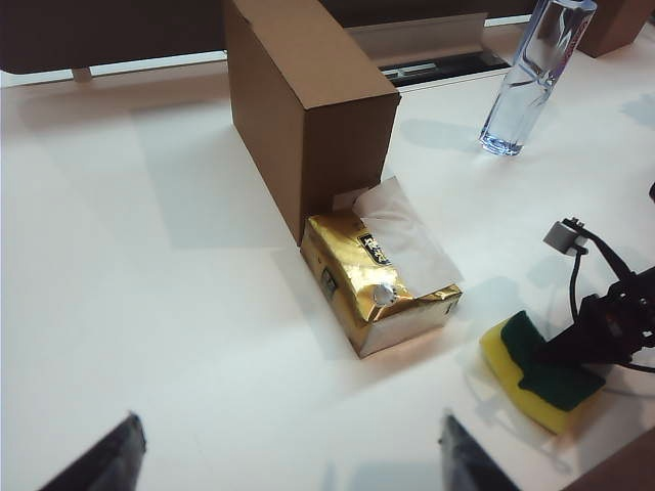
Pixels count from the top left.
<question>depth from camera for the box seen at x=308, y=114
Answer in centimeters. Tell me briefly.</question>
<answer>38 cm, roughly.</answer>
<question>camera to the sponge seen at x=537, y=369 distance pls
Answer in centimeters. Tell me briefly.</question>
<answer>Roughly 42 cm.</answer>
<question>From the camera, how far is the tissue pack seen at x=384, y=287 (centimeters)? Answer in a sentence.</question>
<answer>The camera is 40 cm from the tissue pack seen at x=384, y=287.</answer>
